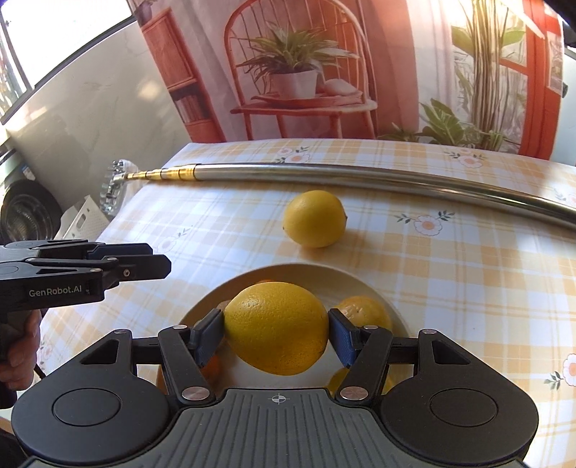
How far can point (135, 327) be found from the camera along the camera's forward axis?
0.266 m

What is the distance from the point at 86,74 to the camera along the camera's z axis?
0.792 m

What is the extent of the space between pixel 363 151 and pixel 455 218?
18.5cm

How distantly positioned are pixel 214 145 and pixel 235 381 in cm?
50.0

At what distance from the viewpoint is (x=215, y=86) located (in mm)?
740

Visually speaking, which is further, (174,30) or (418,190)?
(174,30)

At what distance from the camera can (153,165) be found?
1.209 m

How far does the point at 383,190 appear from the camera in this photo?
0.945ft

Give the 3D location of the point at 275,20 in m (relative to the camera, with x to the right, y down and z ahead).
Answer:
(-0.002, -0.586, 0.495)

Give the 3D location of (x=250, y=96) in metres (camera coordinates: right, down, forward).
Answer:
(-0.080, -0.479, 0.732)

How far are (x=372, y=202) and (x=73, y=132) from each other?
54.93 inches

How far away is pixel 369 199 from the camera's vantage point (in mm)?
298

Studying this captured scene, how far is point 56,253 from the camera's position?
0.551 ft

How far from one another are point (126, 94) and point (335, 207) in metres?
1.223

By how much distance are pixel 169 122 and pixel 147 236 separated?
0.990 meters

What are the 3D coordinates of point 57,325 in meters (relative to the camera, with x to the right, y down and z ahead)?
(-0.341, 0.116, 0.305)

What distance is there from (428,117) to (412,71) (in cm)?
12.8

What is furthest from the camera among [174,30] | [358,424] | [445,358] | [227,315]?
[174,30]

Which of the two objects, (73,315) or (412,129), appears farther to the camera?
(412,129)

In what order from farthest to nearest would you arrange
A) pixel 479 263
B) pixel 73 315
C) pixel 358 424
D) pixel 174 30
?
pixel 174 30
pixel 73 315
pixel 479 263
pixel 358 424

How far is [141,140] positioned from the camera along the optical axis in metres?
1.111

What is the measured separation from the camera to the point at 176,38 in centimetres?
62.1

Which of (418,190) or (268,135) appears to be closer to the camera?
(418,190)
